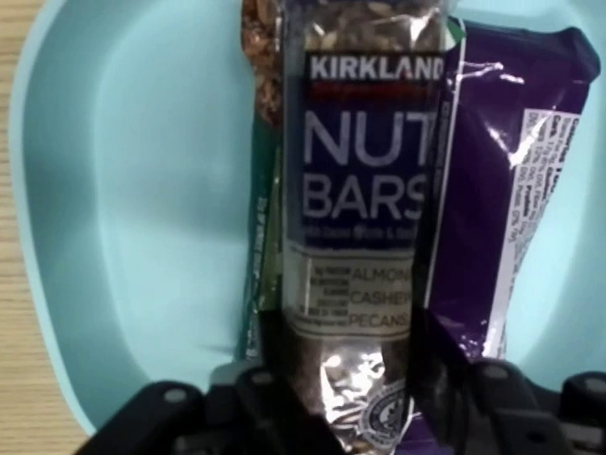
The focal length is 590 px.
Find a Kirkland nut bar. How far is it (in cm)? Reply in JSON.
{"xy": [362, 47], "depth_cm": 12.5}
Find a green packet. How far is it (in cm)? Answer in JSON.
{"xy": [261, 296], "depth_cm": 17.6}
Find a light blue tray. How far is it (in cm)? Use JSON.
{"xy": [132, 86], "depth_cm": 16.9}
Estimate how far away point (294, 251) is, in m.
0.145
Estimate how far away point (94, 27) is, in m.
0.154
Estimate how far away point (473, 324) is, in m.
0.173
